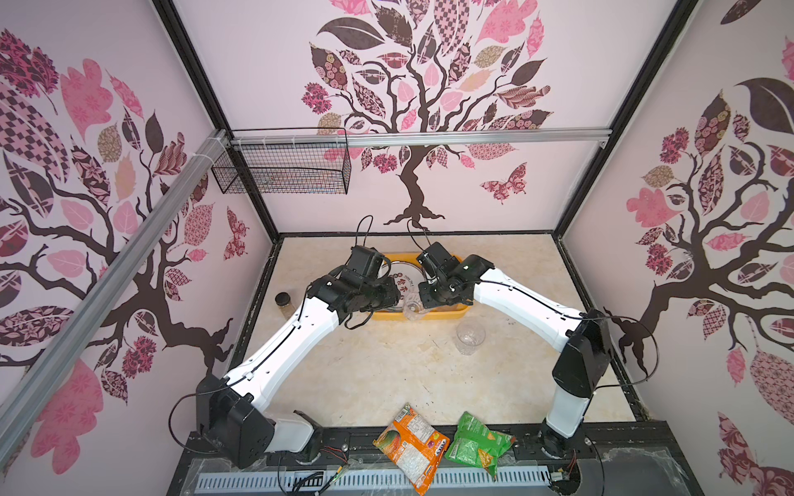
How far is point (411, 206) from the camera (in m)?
1.19
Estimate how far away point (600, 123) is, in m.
0.94
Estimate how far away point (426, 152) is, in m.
1.01
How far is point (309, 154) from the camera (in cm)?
94.6
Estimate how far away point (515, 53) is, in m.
0.78
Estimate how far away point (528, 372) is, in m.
0.88
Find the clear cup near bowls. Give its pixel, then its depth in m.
(469, 336), 0.944 m
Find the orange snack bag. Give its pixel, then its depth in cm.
(416, 447), 73.0 cm
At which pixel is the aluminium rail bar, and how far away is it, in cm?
(90, 315), 50.8 cm
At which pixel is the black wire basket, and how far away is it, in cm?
(316, 161), 96.3 cm
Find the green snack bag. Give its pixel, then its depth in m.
(474, 444), 0.713 m
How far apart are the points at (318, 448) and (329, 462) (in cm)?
7.7
